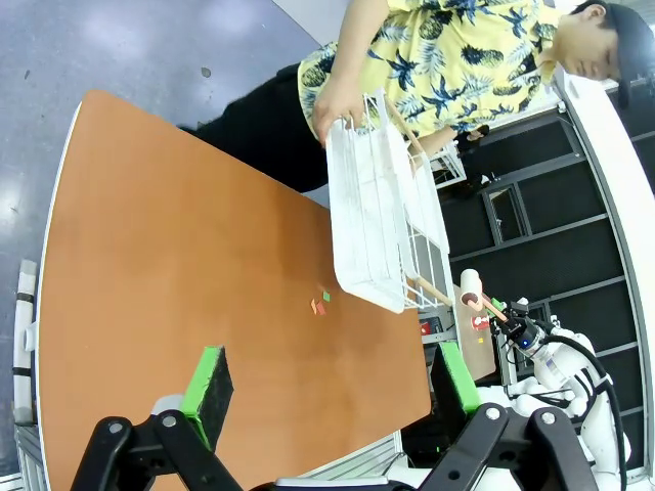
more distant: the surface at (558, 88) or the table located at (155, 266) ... the surface at (558, 88)
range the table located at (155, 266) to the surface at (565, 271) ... 4.1 m
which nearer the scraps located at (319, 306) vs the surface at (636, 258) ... the scraps located at (319, 306)
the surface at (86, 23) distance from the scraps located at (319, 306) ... 1.7 m
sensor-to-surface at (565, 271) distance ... 3.4 m
